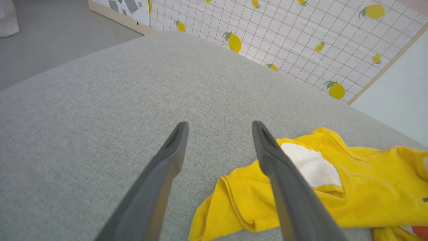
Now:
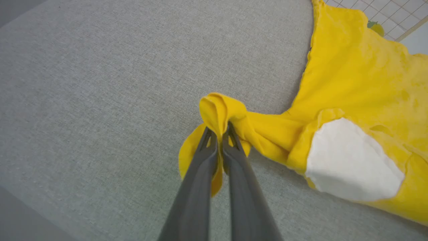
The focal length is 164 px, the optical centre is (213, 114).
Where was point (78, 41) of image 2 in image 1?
[50, 116]
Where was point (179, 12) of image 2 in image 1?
[150, 90]
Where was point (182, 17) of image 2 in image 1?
[152, 94]
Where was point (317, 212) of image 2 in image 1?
out of view
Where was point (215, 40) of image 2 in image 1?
[179, 114]
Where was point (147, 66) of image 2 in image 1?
[111, 140]
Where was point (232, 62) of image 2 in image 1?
[193, 134]
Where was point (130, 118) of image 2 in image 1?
[84, 196]
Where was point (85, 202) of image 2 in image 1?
out of view
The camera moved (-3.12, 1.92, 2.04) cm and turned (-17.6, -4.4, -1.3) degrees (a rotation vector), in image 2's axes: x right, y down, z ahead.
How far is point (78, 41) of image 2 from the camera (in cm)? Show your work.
Same point in image 1: (50, 116)
Lens distortion: too large to triangulate
Depth ≈ 16.6 cm
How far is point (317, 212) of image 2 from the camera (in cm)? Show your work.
Same point in image 1: out of view, so can't triangulate
Depth ≈ 13.6 cm
